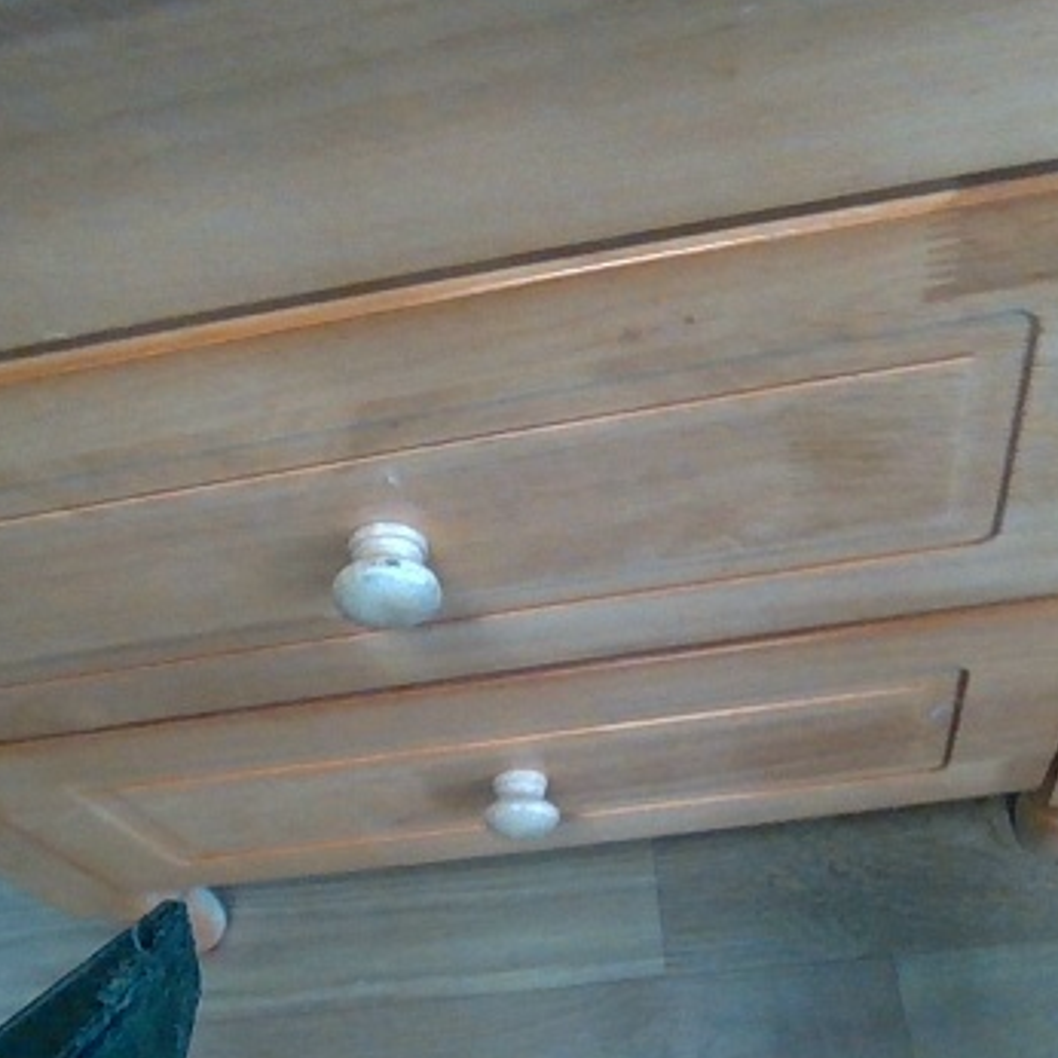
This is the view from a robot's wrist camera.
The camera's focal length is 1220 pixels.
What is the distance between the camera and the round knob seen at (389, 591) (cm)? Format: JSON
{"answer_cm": 27.4}
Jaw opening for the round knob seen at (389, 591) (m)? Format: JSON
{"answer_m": 0.022}
